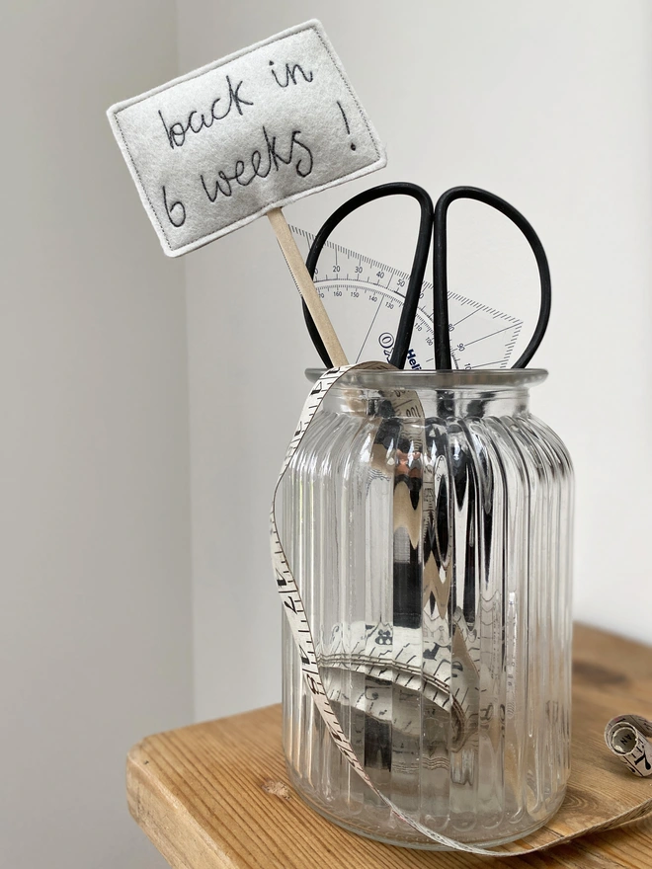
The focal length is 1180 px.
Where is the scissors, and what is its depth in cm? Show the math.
Location: (440, 267)
Edge pixels: (311, 245), (550, 288)
Apparent span = √((550 - 311)² + (288 - 245)²) = 243 px
True span ≈ 10.2 cm
Depth = focal length × true span / apparent span = 1180 × 10.2 / 243 = 49.5 cm
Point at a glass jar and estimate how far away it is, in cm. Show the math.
Location: (431, 606)
Edge pixels: (423, 373), (435, 847)
Apparent span = √((435 - 423)² + (847 - 373)²) = 474 px
True span ≈ 19.1 cm
Depth = focal length × true span / apparent span = 1180 × 19.1 / 474 = 47.5 cm
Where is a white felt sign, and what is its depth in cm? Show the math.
Location: (244, 137)
Edge pixels: (135, 183), (353, 92)
Apparent span = √((353 - 135)² + (183 - 92)²) = 236 px
True span ≈ 9.6 cm
Depth = focal length × true span / apparent span = 1180 × 9.6 / 236 = 48.0 cm
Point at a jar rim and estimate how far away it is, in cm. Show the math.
Location: (438, 378)
Edge pixels: (307, 378), (544, 378)
Apparent span = 544 - 307 = 237 px
True span ≈ 9.3 cm
Depth = focal length × true span / apparent span = 1180 × 9.3 / 237 = 46.3 cm
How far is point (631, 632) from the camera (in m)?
0.697
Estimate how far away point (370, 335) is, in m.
0.541
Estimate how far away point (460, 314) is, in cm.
53.7
